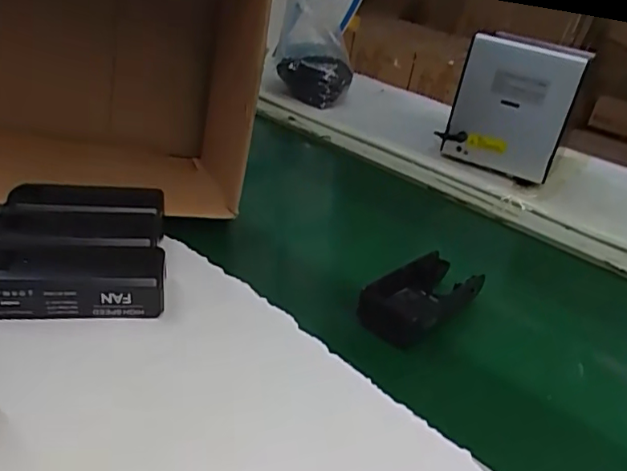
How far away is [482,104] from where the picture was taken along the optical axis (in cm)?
61.9

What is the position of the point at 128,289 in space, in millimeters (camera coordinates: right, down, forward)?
(-107, 31, 333)

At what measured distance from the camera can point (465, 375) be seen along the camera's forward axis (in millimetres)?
370

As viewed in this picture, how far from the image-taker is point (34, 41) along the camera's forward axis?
0.46 m

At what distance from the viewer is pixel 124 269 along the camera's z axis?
13.53 inches

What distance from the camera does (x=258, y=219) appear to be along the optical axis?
1078 millimetres

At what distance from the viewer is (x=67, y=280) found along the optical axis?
33.4cm

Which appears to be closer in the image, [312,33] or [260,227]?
[312,33]

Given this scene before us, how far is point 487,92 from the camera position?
1.992 ft

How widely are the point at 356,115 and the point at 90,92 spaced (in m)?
0.44

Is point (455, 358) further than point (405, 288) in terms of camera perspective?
No

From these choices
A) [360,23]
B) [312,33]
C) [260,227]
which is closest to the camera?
[312,33]

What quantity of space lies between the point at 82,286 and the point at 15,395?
6.6 centimetres

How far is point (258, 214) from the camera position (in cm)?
107.0

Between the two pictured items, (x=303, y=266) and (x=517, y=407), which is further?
(x=303, y=266)

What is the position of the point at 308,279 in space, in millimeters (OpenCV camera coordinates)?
(-10, 88, 1159)

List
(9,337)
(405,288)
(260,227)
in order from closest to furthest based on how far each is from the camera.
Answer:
(9,337) → (405,288) → (260,227)

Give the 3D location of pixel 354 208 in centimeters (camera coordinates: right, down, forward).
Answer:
(7.6, -5.0, 106.3)

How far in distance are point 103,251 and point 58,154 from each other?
270 mm

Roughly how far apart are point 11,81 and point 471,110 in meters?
0.48

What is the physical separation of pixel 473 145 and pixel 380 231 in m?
0.45

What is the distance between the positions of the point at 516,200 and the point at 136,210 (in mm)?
385

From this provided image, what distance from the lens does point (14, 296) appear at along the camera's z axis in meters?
0.32
